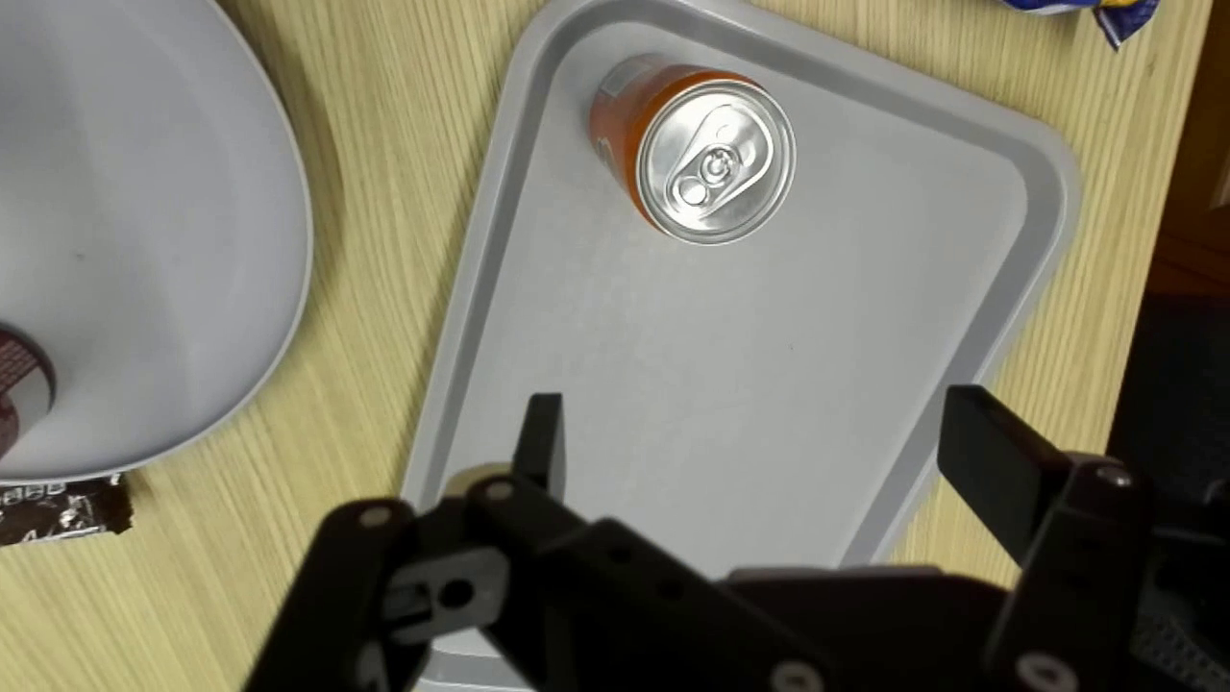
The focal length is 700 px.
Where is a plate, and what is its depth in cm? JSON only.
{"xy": [156, 210], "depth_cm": 30.3}
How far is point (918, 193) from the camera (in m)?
0.362
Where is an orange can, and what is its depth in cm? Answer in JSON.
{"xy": [689, 128], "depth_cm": 22.2}
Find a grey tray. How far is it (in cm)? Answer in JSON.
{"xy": [753, 358], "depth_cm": 38.8}
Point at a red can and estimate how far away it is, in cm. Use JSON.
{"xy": [27, 378], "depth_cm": 31.0}
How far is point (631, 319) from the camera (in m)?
0.366
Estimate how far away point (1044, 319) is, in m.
0.404
